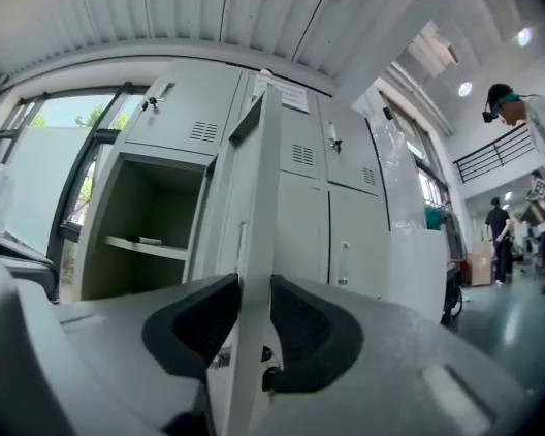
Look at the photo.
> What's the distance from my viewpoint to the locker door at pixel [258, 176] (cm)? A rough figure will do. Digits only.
12
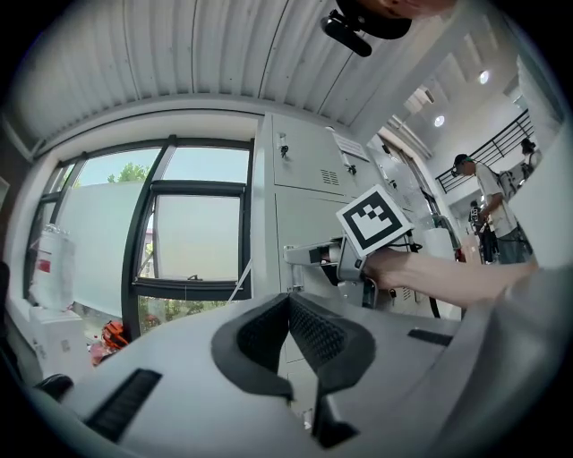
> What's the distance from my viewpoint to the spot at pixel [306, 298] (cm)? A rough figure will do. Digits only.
10
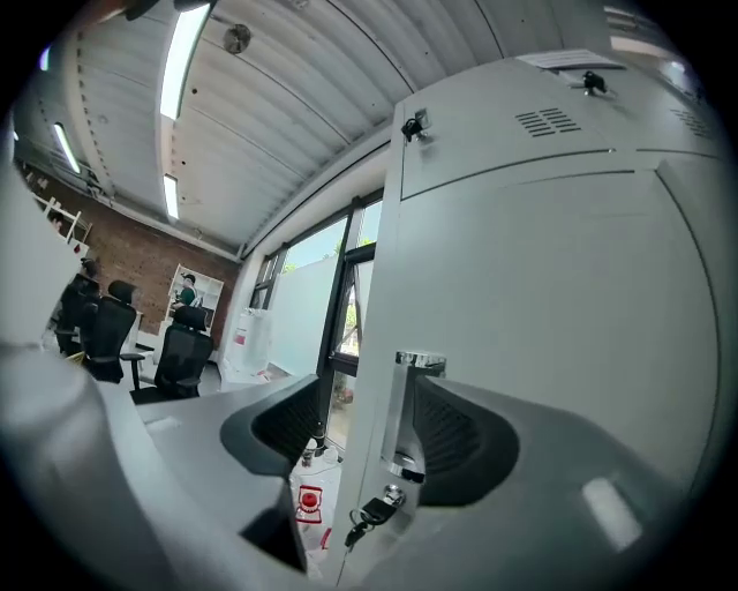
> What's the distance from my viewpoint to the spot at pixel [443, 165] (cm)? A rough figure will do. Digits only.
18
